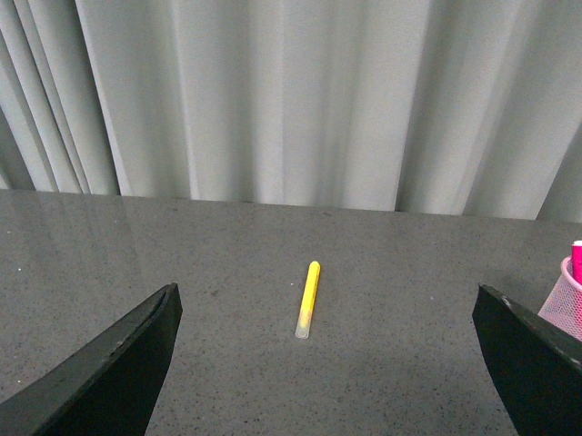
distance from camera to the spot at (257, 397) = 35.6 centimeters
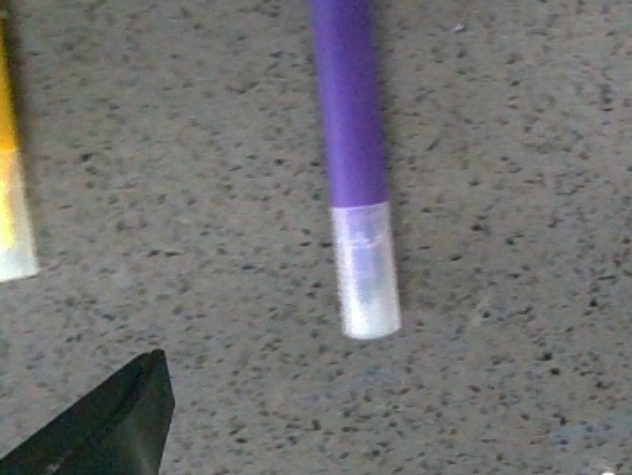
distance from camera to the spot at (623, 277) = 18.3 centimeters
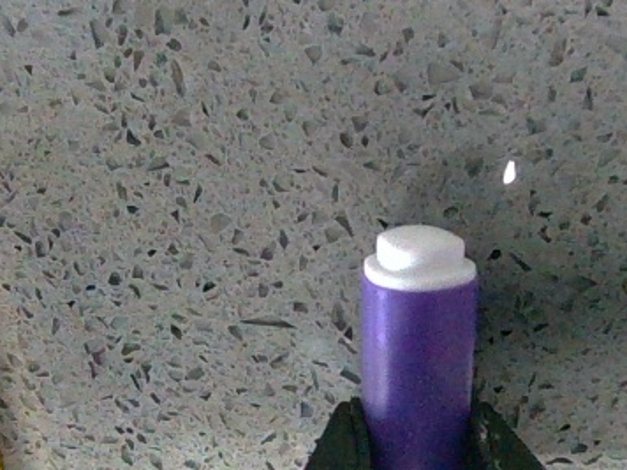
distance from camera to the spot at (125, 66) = 10.8 centimeters
